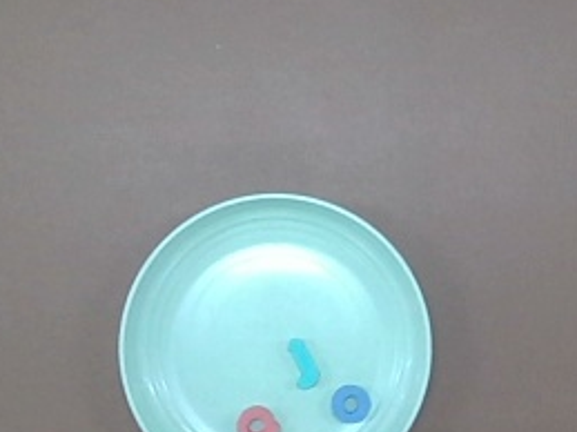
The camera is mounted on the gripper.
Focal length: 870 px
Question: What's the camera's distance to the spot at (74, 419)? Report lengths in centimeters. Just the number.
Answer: 56.5

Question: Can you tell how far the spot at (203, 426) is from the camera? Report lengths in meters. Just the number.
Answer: 0.557

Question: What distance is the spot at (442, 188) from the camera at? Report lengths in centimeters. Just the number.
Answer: 57.2

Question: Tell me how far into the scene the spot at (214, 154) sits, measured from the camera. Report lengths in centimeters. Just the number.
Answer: 57.6

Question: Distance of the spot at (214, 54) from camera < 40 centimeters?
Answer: no

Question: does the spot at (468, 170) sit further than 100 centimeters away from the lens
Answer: no

